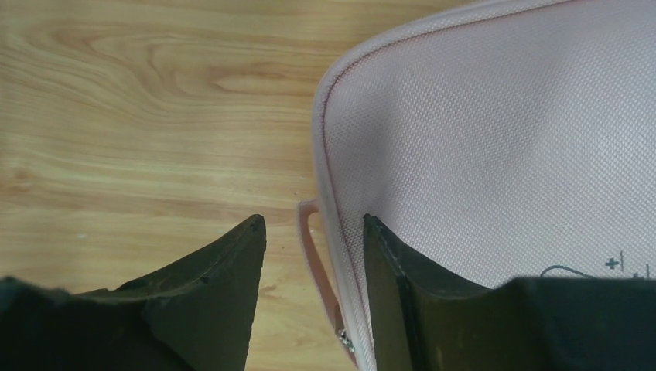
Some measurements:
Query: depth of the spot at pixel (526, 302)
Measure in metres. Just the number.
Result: 0.032
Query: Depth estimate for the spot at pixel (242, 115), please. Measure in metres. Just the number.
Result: 0.226
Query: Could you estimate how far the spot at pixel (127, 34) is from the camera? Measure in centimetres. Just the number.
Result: 21.4
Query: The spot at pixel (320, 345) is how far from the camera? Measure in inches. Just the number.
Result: 10.6
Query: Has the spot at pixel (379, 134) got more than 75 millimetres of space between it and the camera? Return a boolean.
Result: True
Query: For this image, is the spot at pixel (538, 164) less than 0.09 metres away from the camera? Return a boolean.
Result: False
